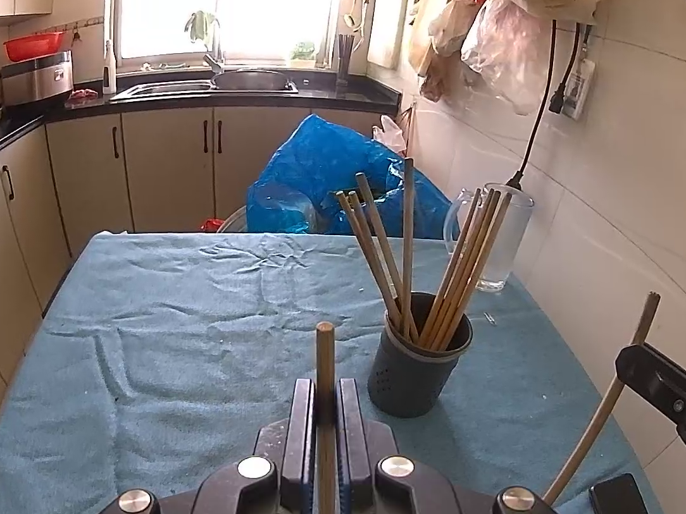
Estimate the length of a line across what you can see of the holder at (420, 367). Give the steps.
Real size ≈ 7.2 cm
Edge pixels: (376, 350), (451, 372)
Size in pixels = sqrt((451 - 376)^2 + (372 - 350)^2) = 78 px
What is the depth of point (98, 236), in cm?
55.7
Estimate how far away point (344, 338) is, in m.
0.45
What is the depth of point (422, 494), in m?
0.07
